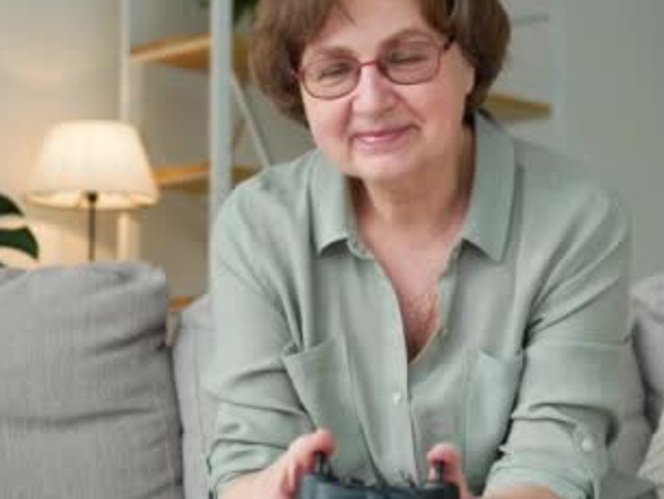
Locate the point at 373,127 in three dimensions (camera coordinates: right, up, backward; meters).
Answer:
(0.04, 0.11, -1.28)

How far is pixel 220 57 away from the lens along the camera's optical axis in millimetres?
3615

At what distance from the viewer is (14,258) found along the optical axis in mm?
3636

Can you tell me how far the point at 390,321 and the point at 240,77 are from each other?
2.78 m

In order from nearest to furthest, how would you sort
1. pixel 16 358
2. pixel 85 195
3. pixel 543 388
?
pixel 543 388, pixel 16 358, pixel 85 195

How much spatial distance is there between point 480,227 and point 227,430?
0.30m

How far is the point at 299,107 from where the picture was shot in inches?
56.7

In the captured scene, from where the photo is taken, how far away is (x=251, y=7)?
12.6 ft

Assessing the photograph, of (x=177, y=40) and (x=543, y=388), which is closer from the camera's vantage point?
(x=543, y=388)

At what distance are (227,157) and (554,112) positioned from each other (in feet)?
4.05

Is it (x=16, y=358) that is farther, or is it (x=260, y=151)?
(x=260, y=151)

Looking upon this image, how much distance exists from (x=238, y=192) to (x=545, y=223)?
1.02ft

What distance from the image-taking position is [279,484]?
3.47ft

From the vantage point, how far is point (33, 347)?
5.94ft

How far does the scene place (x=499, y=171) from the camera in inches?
54.4

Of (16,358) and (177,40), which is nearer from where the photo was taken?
(16,358)

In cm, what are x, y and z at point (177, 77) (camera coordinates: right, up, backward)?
(-43, 48, -410)

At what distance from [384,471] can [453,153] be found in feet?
1.00

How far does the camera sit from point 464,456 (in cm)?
134

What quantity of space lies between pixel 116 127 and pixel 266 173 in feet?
6.72

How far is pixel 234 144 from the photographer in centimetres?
404

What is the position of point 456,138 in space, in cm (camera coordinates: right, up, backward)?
(11, 10, -137)

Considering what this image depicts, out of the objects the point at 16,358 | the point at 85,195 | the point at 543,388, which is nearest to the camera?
the point at 543,388
